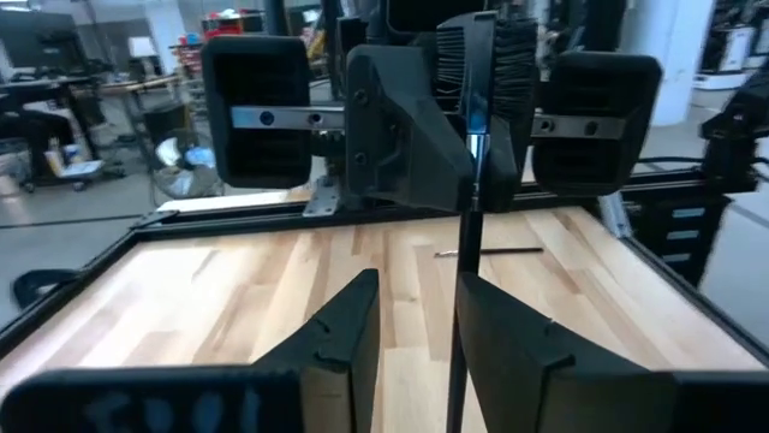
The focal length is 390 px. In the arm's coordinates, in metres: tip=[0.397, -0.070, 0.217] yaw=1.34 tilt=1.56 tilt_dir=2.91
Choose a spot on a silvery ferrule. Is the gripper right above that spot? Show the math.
Silvery ferrule: pixel (476, 146)
Where the gripper would land: below the image
Offset right in the image ~ 0.017 m
Offset up in the image ~ 0.016 m
Image right, in the arm's axes = (cos(yaw), sin(yaw)) = (cos(1.34), sin(1.34)) = (0.229, 0.973)
Image up, in the arm's axes = (-sin(yaw), cos(yaw)) = (-0.973, 0.229)
Move = offset right * image right + offset up * image up = 0.017 * (0.229, 0.973) + 0.016 * (-0.973, 0.229) = (-0.012, 0.020) m
New position = tip + move = (0.397, -0.070) + (-0.012, 0.020) = (0.385, -0.050) m
Length of the move = sqrt((-0.012)**2 + 0.020**2) = 0.023 m
Lined up (within 0.02 m)? 0.023 >= 0.02, so no
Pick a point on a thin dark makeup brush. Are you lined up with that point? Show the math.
Thin dark makeup brush: pixel (512, 250)
Where the gripper would land: below the image
Offset right in the image ~ 0.144 m
Offset up in the image ~ 0.375 m
Image right, in the arm's axes = (cos(yaw), sin(yaw)) = (cos(1.34), sin(1.34)) = (0.229, 0.973)
Image up, in the arm's axes = (-sin(yaw), cos(yaw)) = (-0.973, 0.229)
Move = offset right * image right + offset up * image up = 0.144 * (0.229, 0.973) + 0.375 * (-0.973, 0.229) = (-0.332, 0.226) m
New position = tip + move = (0.397, -0.070) + (-0.332, 0.226) = (0.065, 0.156) m
Length of the move = sqrt((-0.332)**2 + 0.226**2) = 0.402 m
Lined up (within 0.02 m)? 0.402 >= 0.02, so no
